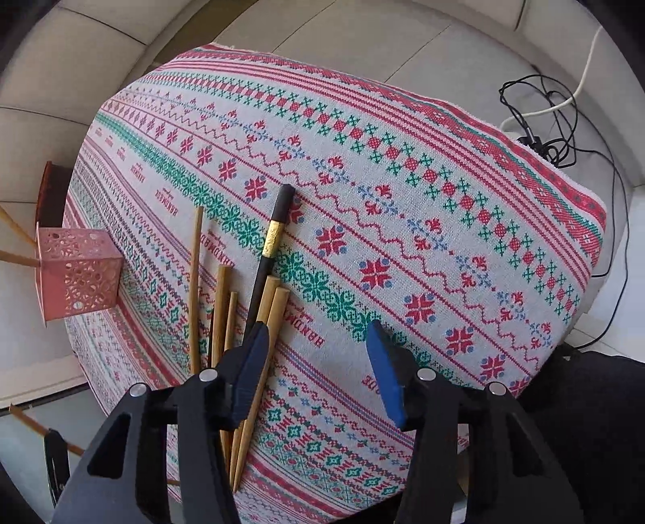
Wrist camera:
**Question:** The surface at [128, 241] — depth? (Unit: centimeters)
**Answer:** 19.4 centimeters.

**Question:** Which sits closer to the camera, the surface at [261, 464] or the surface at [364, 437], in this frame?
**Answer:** The surface at [364, 437].

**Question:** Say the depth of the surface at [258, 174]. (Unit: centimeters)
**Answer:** 14.1 centimeters.

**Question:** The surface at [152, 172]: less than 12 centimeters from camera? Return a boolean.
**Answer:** False

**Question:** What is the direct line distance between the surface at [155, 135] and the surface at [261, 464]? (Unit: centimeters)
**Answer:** 31.3 centimeters.

